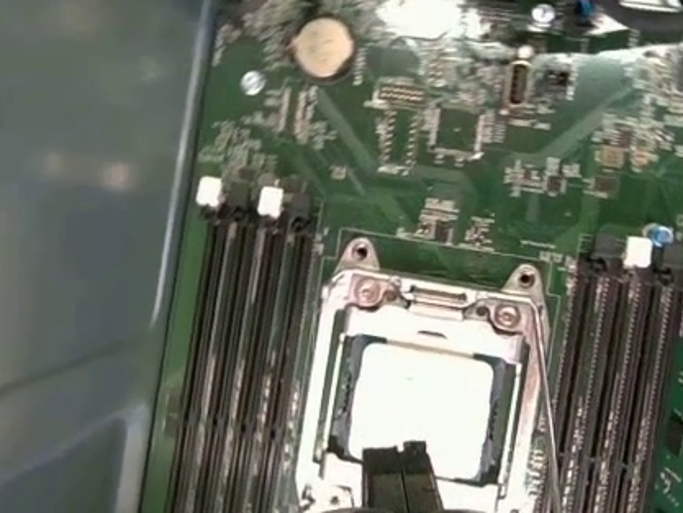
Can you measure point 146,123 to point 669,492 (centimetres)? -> 19.1
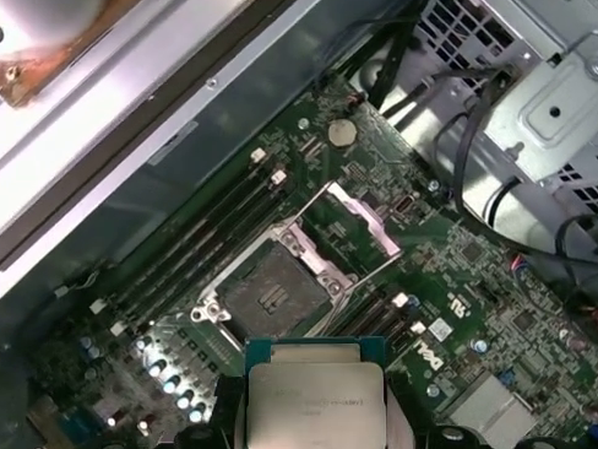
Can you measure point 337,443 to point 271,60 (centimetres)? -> 16.1
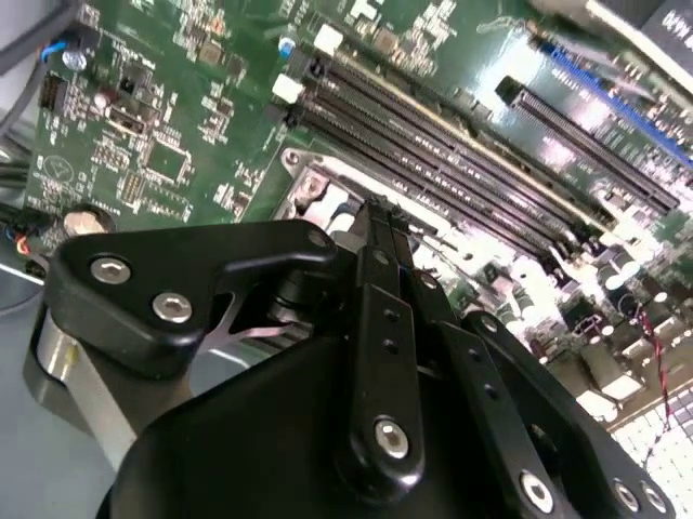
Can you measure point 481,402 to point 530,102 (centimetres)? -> 12.1
